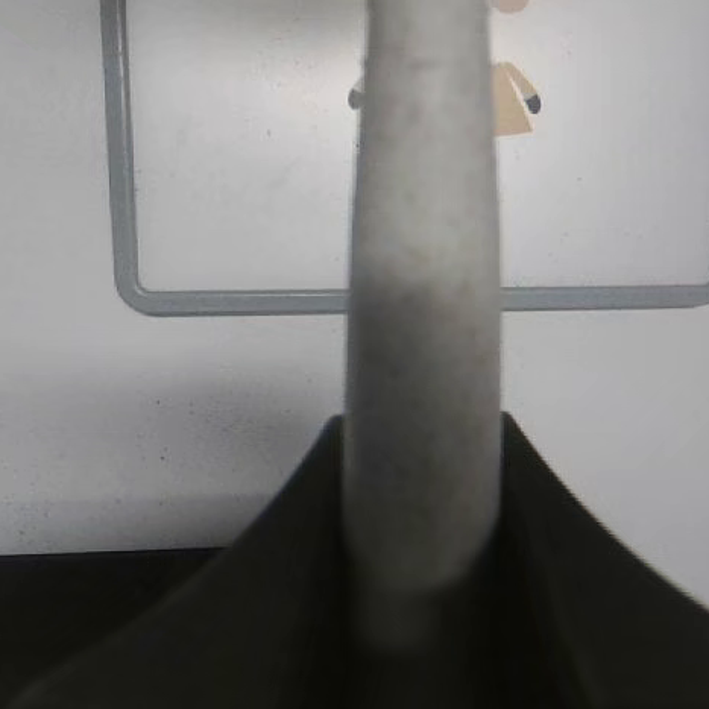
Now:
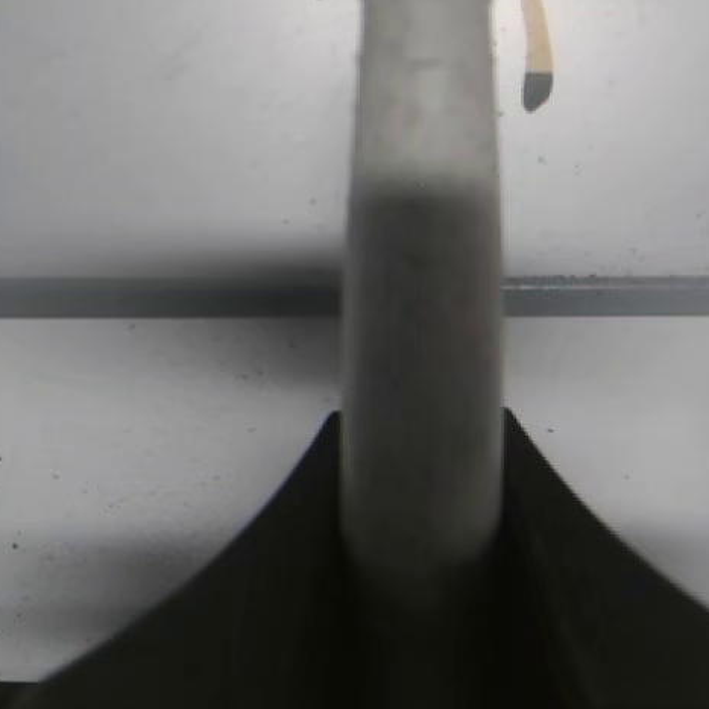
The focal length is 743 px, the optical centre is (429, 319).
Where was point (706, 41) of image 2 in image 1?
[554, 169]
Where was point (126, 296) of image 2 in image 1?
[254, 301]
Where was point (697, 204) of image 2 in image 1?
[555, 248]
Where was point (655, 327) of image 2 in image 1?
[539, 315]
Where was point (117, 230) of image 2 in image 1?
[252, 264]
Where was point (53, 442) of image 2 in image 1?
[200, 390]
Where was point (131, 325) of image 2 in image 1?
[251, 319]
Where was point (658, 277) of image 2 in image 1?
[538, 286]
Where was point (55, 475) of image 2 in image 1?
[200, 411]
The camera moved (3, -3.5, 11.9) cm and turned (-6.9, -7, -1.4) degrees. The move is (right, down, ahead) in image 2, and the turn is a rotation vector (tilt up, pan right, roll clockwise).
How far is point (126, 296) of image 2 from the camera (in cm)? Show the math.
Match in image 1: (254, 301)
Lens distortion: small
Without the rotation = (254, 301) rotated by (6.9, 7, 1.4) degrees = (348, 209)
Disparity in x = 348 - 126 = 222 px
Pixels from centre = 348 - 429 = -81 px
Depth = (focal length * move right - pixels from centre * move ahead) / disparity = (743 * 3 - (-81) * 11.9) / 222 = (2229 - (-963.9)) / 222 = 3192.9 / 222 = 14.4 cm
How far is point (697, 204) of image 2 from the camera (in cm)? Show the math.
Match in image 1: (555, 248)
Lens distortion: small
Without the rotation = (555, 248) rotated by (6.9, 7, 1.4) degrees = (657, 157)
Disparity in y = 157 - 204 = -47 px
Pixels from centre = 157 - 319 = -162 px
Depth = (focal length * move down - pixels from centre * move ahead) / disparity = (743 * (-3.5) - (-162) * 11.9) / (-47) = (-2600.5 - (-1927.8)) / (-47) = -672.7 / (-47) = 14.3 cm
